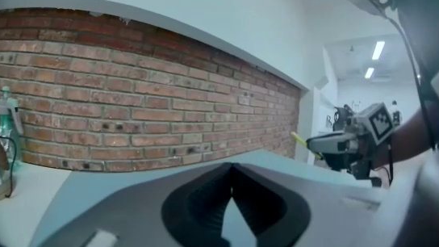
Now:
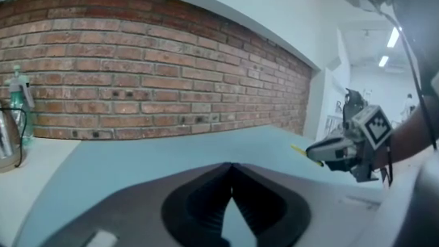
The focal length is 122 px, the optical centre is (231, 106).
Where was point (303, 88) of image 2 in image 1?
[293, 109]
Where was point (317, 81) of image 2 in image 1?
[306, 101]
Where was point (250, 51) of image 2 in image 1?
[240, 78]
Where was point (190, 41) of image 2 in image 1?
[181, 72]
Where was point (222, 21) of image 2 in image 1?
[212, 51]
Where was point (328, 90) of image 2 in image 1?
[317, 107]
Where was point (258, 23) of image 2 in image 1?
[247, 53]
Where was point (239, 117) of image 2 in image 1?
[230, 144]
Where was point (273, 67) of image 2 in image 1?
[263, 92]
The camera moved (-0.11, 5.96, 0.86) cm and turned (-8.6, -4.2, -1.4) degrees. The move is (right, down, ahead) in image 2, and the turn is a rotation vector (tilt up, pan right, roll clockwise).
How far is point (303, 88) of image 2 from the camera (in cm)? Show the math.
Same point in image 1: (293, 109)
Lens distortion: too large to triangulate
Depth ≈ 131.6 cm
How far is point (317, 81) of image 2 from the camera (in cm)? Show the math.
Same point in image 1: (306, 101)
Lens distortion: too large to triangulate
Depth ≈ 137.8 cm
